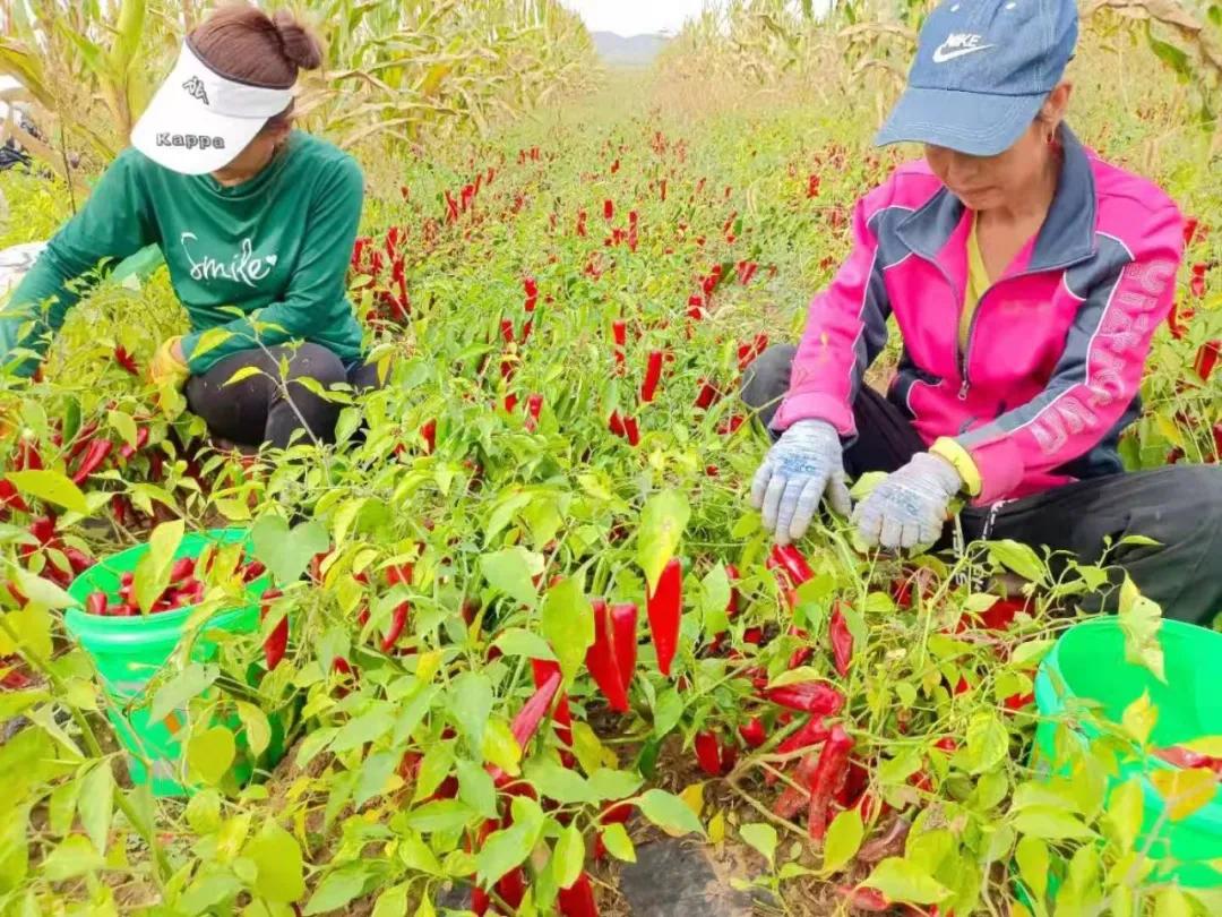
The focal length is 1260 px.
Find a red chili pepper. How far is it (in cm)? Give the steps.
Location: (667, 614)
Opposite edges: (662, 674), (671, 558)
Size in the image = √((671 − 662)² + (674 − 558)²) = 116 px
Actual size ≈ 11.6 cm
Distance from the camera = focal length × actual size / size in the image = 1260 × 11.6 / 116 = 126.0 cm
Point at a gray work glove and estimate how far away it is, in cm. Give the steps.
Location: (800, 479)
Opposite edges: (776, 541), (826, 422)
Size in the image = √((826 − 776)² + (541 − 422)²) = 129 px
Actual size ≈ 15.9 cm
Distance from the camera = focal length × actual size / size in the image = 1260 × 15.9 / 129 = 155.3 cm
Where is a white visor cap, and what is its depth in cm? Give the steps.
Location: (203, 117)
Opposite edges: (132, 140), (291, 90)
Size in the image = √((291 − 132)² + (140 − 90)²) = 167 px
Actual size ≈ 25.7 cm
Distance from the camera = focal length × actual size / size in the image = 1260 × 25.7 / 167 = 193.9 cm
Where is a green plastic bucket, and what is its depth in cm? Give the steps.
Location: (147, 656)
Opposite edges: (147, 546), (158, 795)
Size in the image = √((158 − 147)² + (795 − 546)²) = 249 px
Actual size ≈ 29.1 cm
Distance from the camera = focal length × actual size / size in the image = 1260 × 29.1 / 249 = 147.3 cm
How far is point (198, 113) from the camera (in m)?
1.945
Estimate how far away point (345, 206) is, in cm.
221.0
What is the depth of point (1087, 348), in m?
1.587
